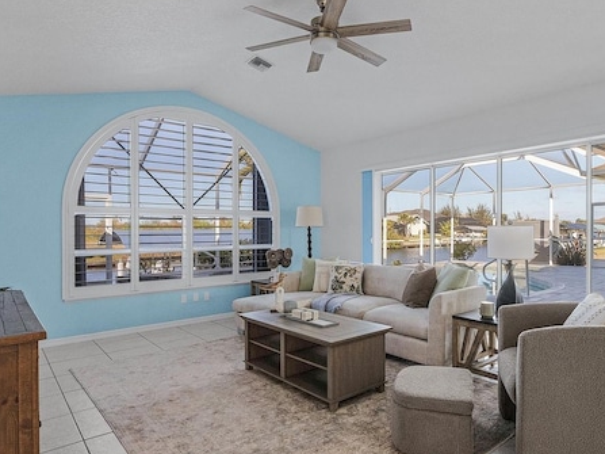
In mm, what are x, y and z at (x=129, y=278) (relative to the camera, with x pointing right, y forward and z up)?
(-2075, 5390, -620)

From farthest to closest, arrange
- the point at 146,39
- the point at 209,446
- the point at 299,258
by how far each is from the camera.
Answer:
the point at 299,258 > the point at 146,39 > the point at 209,446

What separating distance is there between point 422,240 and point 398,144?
4.46ft

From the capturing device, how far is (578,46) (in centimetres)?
319

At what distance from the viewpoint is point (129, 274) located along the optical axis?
5398 mm

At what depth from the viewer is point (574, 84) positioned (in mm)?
3761

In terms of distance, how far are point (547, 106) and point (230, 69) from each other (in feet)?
11.1

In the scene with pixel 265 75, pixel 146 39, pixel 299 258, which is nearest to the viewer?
pixel 146 39

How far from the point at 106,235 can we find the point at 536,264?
498 cm

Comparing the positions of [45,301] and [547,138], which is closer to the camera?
[547,138]

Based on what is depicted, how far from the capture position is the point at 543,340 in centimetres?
194

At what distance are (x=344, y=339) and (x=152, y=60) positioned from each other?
3.26 m

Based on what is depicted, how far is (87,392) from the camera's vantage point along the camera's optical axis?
349 centimetres

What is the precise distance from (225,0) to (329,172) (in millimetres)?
3898

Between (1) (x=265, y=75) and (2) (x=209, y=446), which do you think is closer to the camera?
(2) (x=209, y=446)

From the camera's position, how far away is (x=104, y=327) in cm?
521

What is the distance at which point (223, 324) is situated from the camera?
5622mm

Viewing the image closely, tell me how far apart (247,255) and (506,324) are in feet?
13.9

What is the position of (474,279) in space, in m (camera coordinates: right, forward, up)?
(1.67, 3.98, -0.51)

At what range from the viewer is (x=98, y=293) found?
5183 mm

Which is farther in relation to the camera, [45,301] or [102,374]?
[45,301]

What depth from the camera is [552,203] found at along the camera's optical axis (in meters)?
4.30

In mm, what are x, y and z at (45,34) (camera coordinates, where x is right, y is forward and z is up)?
(-1898, 3338, 1435)
